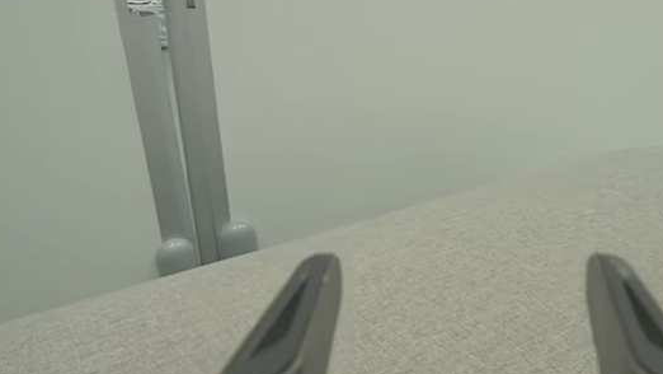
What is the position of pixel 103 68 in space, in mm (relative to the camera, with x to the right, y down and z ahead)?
(-200, -106, 602)

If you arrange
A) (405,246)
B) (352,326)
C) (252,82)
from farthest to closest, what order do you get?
(252,82) → (405,246) → (352,326)

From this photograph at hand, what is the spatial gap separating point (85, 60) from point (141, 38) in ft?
0.171

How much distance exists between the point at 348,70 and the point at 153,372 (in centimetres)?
48.3

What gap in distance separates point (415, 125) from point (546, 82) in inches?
8.44

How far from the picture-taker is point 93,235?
0.650 metres

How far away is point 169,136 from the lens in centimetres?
65.5

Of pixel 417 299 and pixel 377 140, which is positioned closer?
pixel 417 299

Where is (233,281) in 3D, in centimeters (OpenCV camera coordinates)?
(-5.7, 5.6, 38.1)

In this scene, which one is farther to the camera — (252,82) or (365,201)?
(365,201)

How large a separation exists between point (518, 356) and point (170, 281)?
220mm

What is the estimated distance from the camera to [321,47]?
693 millimetres

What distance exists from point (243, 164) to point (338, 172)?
0.385 feet

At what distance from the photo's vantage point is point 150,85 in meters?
0.630

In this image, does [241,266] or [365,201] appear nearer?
[241,266]

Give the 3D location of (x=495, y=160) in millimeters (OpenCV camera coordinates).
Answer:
(235, -39, 859)

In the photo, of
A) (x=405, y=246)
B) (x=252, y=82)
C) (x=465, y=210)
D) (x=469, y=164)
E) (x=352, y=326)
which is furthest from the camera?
(x=469, y=164)

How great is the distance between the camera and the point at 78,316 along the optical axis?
0.358 m

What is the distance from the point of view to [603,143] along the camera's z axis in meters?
0.938

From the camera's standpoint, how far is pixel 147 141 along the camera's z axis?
64.8cm

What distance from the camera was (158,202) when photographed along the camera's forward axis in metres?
0.673

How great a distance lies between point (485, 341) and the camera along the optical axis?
0.295 meters

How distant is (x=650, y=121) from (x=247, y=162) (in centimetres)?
67.6
